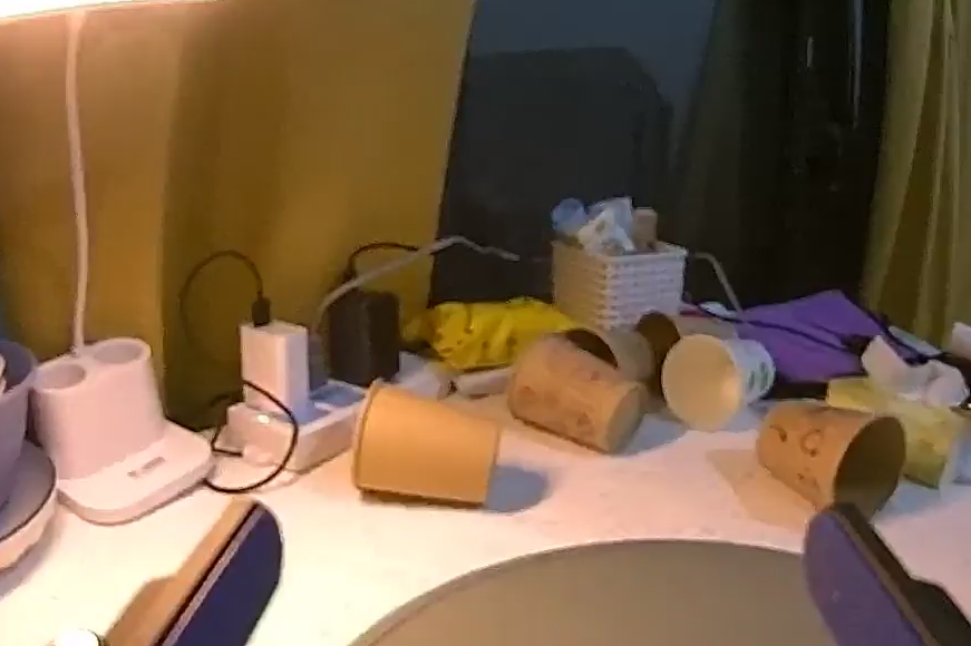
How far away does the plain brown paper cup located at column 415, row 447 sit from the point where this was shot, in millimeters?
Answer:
380 millimeters.
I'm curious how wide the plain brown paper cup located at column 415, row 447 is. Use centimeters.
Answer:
I'd put it at 8.1 centimeters.
